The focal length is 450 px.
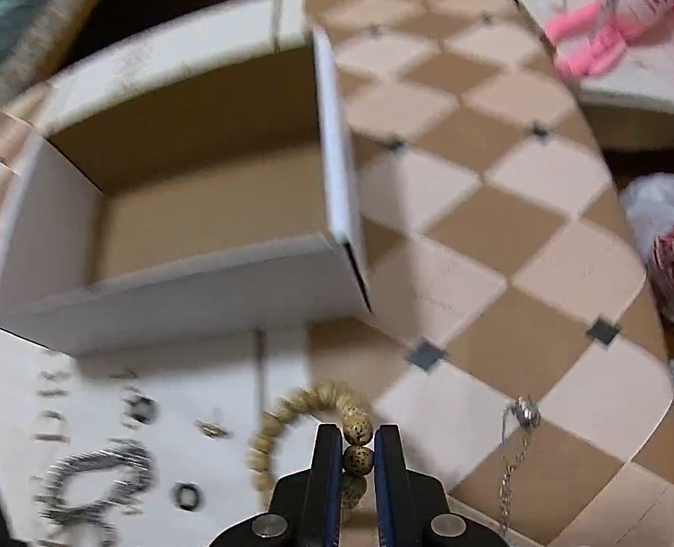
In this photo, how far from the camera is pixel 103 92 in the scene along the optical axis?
0.340 metres

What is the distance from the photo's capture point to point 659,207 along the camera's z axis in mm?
536

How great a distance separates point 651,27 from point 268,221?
765 mm

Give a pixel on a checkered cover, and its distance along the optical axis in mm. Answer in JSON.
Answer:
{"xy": [503, 237], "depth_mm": 207}

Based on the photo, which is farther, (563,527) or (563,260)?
(563,260)

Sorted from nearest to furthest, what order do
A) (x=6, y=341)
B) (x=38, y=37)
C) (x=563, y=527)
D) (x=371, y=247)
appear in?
(x=563, y=527), (x=371, y=247), (x=6, y=341), (x=38, y=37)

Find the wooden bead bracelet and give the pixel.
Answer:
(299, 410)

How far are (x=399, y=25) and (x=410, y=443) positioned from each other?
28.4 centimetres

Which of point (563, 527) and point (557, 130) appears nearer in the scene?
point (563, 527)

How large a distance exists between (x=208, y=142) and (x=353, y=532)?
0.729 feet

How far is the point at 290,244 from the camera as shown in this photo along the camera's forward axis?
14.4 centimetres

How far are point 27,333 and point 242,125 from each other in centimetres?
16.2

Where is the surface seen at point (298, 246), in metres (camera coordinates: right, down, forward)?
(-0.012, -0.009, 0.144)

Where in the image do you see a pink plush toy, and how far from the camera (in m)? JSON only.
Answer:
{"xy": [629, 13], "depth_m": 0.533}

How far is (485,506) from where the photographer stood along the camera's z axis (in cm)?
15.7

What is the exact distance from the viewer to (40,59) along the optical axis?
549 millimetres

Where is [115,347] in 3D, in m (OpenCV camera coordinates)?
(-0.121, 0.037, 0.219)

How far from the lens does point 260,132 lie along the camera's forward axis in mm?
250

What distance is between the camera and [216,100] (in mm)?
225

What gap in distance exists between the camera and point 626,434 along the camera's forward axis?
6.11 inches
